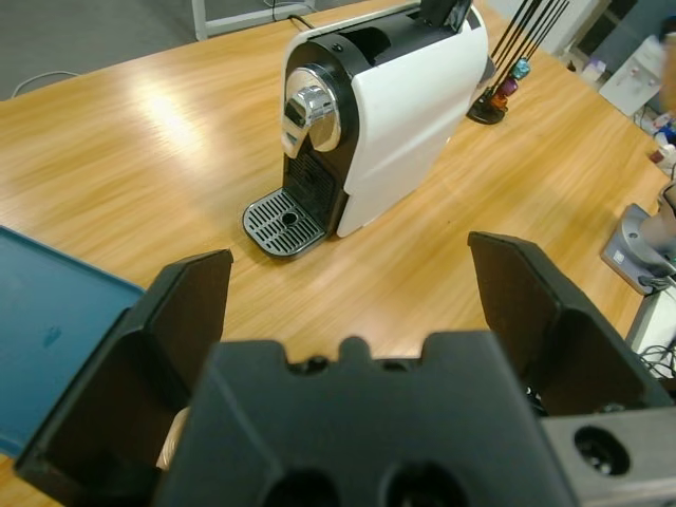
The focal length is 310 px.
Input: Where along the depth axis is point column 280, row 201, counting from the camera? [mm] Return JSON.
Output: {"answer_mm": 390}
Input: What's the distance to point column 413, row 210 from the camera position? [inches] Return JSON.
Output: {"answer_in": 18.5}
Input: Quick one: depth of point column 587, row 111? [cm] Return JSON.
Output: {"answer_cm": 72.6}
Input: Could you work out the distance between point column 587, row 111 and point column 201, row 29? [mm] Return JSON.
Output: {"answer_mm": 1692}
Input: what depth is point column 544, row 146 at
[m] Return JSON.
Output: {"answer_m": 0.621}
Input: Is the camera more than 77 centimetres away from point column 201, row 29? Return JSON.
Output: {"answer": true}
